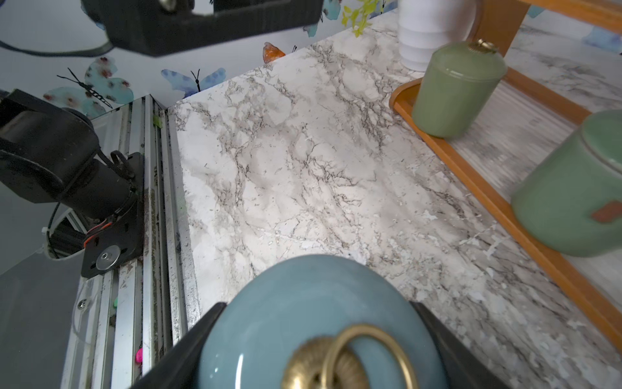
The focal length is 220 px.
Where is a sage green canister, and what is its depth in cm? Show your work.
Location: (467, 68)
Edge pixels: (427, 67), (483, 105)
Span in the image = √((483 − 427)² + (105 − 67)²) = 68 px
Real span ≈ 7.1 cm
Depth = focal length × real span ÷ span in the image = 220 × 7.1 ÷ 68 = 23.0 cm
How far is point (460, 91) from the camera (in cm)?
22.7
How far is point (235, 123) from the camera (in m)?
0.403
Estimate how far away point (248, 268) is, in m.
0.251
